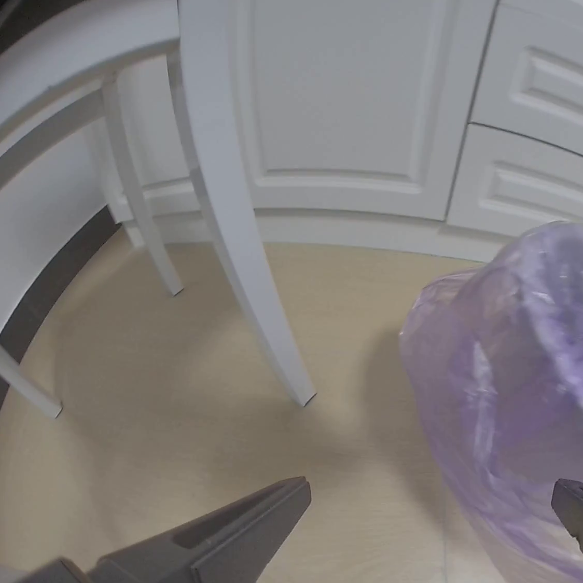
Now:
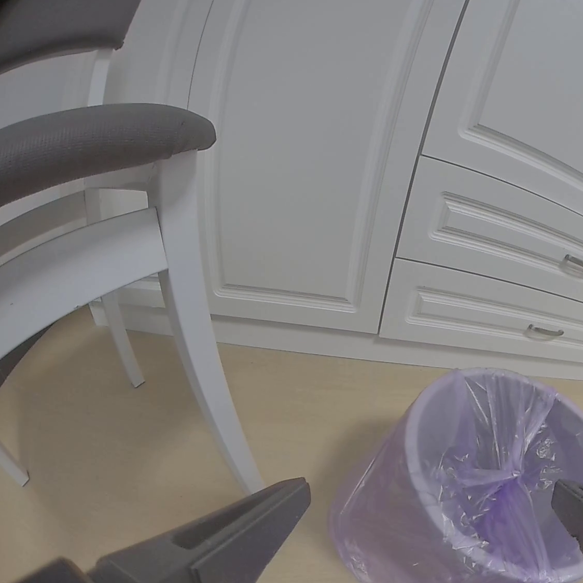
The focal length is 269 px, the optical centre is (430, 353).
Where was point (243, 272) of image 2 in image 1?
[285, 152]
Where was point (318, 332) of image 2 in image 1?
[375, 219]
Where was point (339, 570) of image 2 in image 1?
[398, 487]
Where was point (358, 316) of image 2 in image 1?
[422, 198]
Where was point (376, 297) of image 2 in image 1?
[445, 173]
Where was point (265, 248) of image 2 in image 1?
[311, 119]
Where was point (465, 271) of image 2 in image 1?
[553, 145]
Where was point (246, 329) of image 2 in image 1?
[293, 221]
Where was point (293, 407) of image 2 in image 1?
[348, 301]
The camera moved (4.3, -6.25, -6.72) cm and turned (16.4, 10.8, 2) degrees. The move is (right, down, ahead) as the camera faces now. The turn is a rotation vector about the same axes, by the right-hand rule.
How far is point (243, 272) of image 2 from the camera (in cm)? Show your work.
Same point in image 1: (285, 152)
Lens distortion: too large to triangulate
Depth ≈ 43.8 cm
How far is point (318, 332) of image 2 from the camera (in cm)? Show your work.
Same point in image 1: (375, 219)
Lens distortion: too large to triangulate
Depth ≈ 55.9 cm
